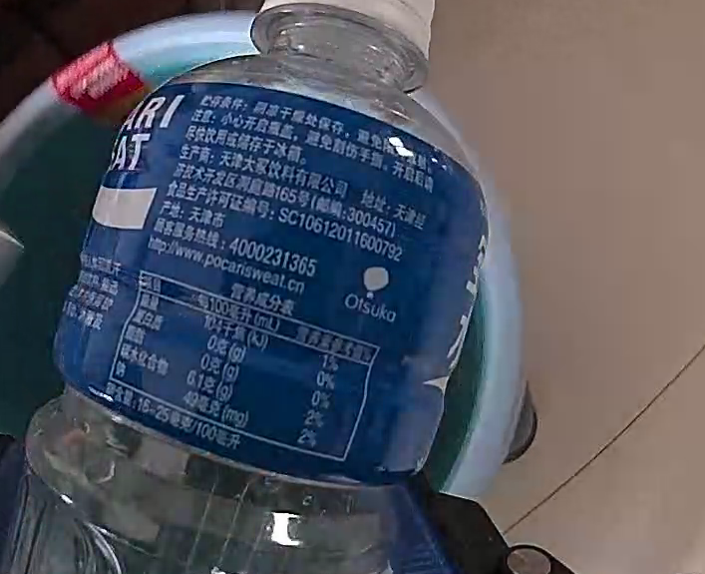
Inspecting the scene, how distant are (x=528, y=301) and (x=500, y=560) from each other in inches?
21.60

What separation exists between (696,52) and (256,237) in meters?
0.764

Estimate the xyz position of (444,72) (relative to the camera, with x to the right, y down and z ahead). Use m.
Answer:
(0.114, -0.242, 0.676)

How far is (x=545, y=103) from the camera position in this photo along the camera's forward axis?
64.8cm

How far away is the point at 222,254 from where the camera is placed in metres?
0.076

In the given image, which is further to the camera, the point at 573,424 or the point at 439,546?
the point at 573,424

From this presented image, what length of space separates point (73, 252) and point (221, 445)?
0.231 m

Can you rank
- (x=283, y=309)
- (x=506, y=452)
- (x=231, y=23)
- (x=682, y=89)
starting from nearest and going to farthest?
(x=283, y=309) < (x=506, y=452) < (x=231, y=23) < (x=682, y=89)

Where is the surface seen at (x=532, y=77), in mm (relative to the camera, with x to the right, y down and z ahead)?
(216, -233, 658)

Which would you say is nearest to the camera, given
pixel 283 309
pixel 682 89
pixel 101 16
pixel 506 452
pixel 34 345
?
pixel 283 309

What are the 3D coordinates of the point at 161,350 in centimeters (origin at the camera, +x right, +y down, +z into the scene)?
(-2.5, 0.8, 7.8)

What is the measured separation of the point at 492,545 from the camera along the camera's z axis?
86mm

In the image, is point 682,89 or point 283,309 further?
point 682,89

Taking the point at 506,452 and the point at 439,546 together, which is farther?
the point at 506,452

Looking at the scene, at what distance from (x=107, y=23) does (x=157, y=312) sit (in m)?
0.602

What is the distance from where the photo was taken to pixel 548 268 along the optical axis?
2.004 ft

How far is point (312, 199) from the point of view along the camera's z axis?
0.252 feet

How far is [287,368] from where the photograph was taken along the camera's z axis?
0.076 metres

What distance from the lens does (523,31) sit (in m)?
0.672

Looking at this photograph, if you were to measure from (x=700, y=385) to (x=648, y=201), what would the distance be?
7.73 inches

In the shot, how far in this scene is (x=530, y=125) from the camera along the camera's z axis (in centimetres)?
64.6

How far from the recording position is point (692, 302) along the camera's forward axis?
0.575 metres

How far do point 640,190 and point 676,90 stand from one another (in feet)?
0.470
